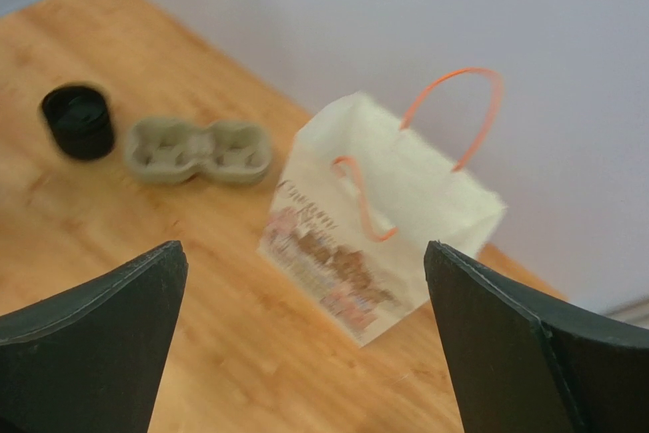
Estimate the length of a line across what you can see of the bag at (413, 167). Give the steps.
True size ≈ 38.9 cm
Edge pixels: (295, 281), (501, 84)
Size in pixels = √((501 - 295)² + (281 - 84)²) = 285 px
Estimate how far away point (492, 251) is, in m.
0.76
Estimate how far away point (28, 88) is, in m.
0.70
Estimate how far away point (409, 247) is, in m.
0.40
